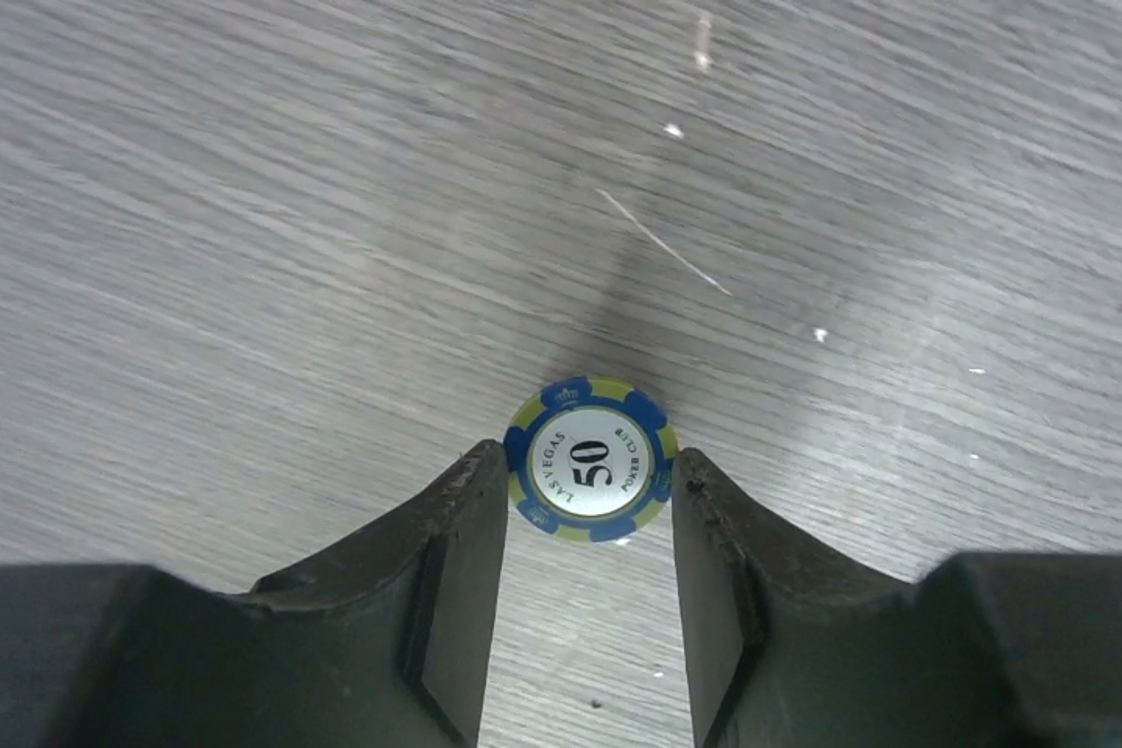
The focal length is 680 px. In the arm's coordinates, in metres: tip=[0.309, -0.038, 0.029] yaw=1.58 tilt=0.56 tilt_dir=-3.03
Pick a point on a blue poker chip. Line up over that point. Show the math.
Blue poker chip: at (589, 437)
Going straight down, the gripper lands at: (585, 458)
Gap right in the image ≈ 0.001 m
Gap up in the image ≈ 0.005 m
Image right, in the arm's axes = (cos(yaw), sin(yaw)) = (cos(1.58), sin(1.58)) = (-0.009, 1.000)
Image up, in the arm's axes = (-sin(yaw), cos(yaw)) = (-1.000, -0.009)
Move = gap right × image right + gap up × image up = 0.001 × (-0.009, 1.000) + 0.005 × (-1.000, -0.009) = (-0.005, 0.001) m
Goal = tip + move = (0.309, -0.038) + (-0.005, 0.001) = (0.304, -0.037) m
Distance to move = √((-0.005)² + 0.001²) = 0.005 m
Lined up before the move (within 0.02 m)? 0.005 < 0.02, so yes
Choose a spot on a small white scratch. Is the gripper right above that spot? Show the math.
Small white scratch: at (613, 201)
Going straight down, the gripper lands at: (585, 458)
Gap right in the image ≈ 0.005 m
Gap up in the image ≈ 0.054 m
Image right, in the arm's axes = (cos(yaw), sin(yaw)) = (cos(1.58), sin(1.58)) = (-0.009, 1.000)
Image up, in the arm's axes = (-sin(yaw), cos(yaw)) = (-1.000, -0.009)
Move = gap right × image right + gap up × image up = 0.005 × (-0.009, 1.000) + 0.054 × (-1.000, -0.009) = (-0.054, 0.005) m
Goal = tip + move = (0.309, -0.038) + (-0.054, 0.005) = (0.255, -0.033) m
Distance to move = √((-0.054)² + 0.005²) = 0.054 m
Lined up (within 0.02 m)? 0.054 ≥ 0.02, so no
